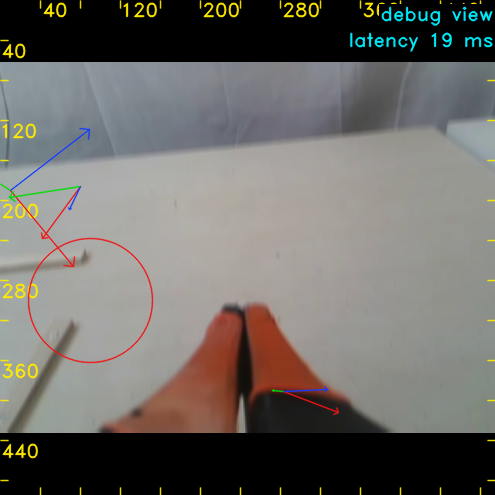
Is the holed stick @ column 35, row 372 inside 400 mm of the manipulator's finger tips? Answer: yes
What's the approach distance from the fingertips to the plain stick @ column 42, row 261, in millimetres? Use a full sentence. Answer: The plain stick @ column 42, row 261 lies ahead of the gripper tips, along the gripper axis, by 288 mm.
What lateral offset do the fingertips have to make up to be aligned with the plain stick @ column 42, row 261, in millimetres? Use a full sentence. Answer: In the left-right direction, the plain stick @ column 42, row 261 is displaced from the claw by 221 mm to the left.
